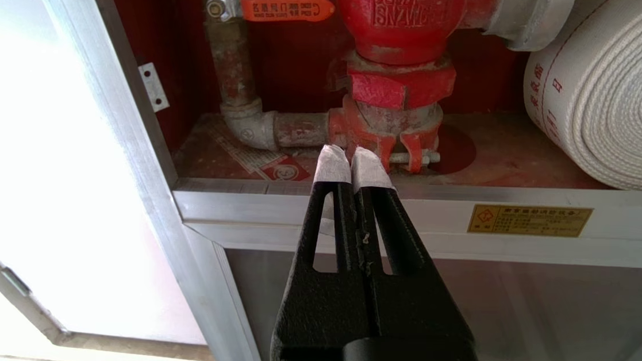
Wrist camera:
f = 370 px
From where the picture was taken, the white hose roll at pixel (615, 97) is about 28.0cm away.
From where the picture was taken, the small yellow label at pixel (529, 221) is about 31.7cm away.
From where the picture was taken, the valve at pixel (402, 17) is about 25.9cm away.
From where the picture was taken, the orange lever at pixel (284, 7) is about 27.2cm away.
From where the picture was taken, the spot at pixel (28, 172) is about 66.5cm away.
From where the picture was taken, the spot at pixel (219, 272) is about 41.6cm away.
